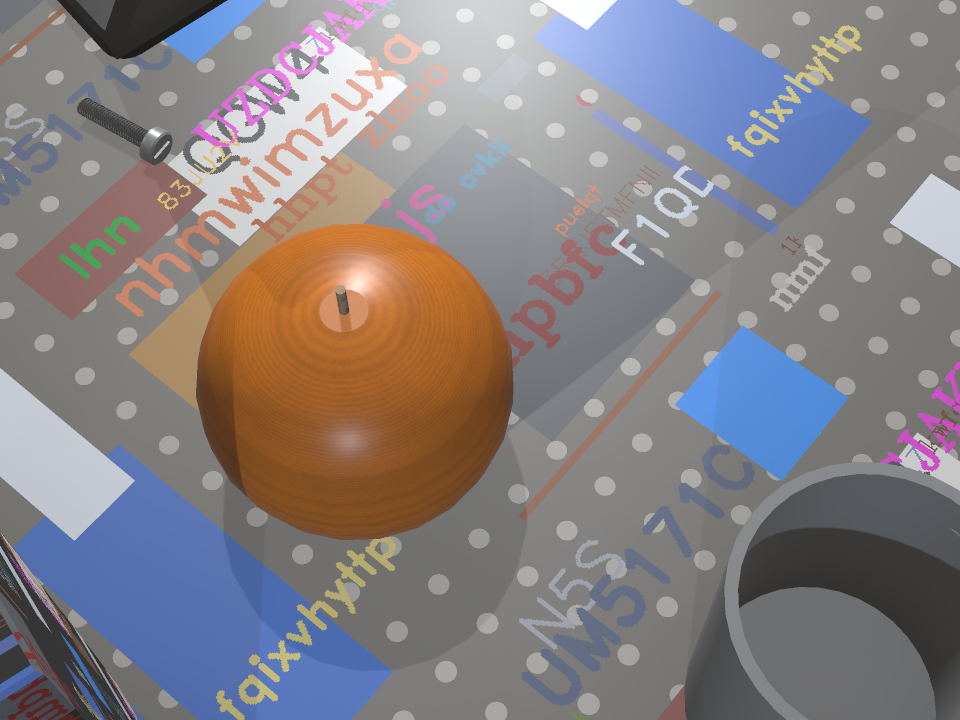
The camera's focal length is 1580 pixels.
estimated depth of the bolt near [146, 140] - 489 mm
depth at pixel [509, 303] - 474 mm
pixel [274, 429] vs pixel [800, 130] closest - pixel [274, 429]
pixel [320, 37] camera distance - 521 mm
the bolt near [146, 140] distance from pixel [521, 426] - 148 mm
pixel [643, 222] z-depth - 487 mm
direct distance pixel [509, 303]–pixel [643, 222] - 50 mm
